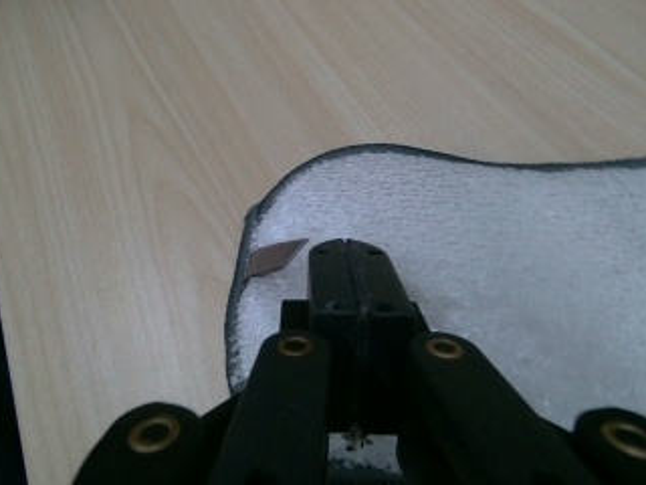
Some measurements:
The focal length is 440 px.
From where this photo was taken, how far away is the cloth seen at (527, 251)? approx. 13.2 cm
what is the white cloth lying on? a light wood-grain surface
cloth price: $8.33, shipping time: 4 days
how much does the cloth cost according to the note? the cloth costs $8.33.
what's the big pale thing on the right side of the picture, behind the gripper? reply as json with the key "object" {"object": "white cloth with dark edging"}
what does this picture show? a black gripper is over a white fuzzy cloth with dark edging, which lies on a light wood-grain surface.
